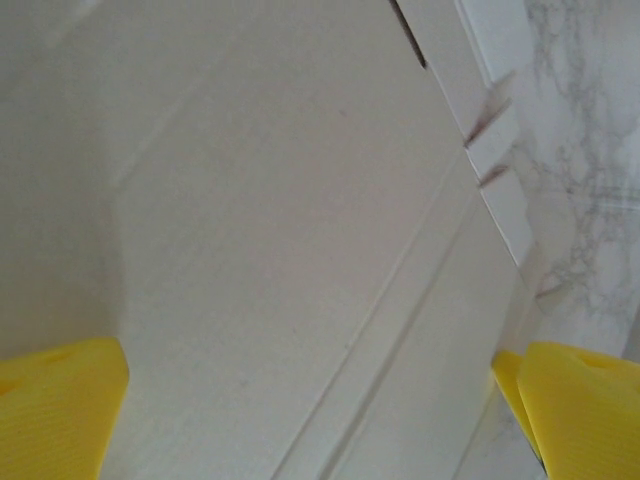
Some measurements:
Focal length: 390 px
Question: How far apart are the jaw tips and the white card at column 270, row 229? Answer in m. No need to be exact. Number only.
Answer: 0.05

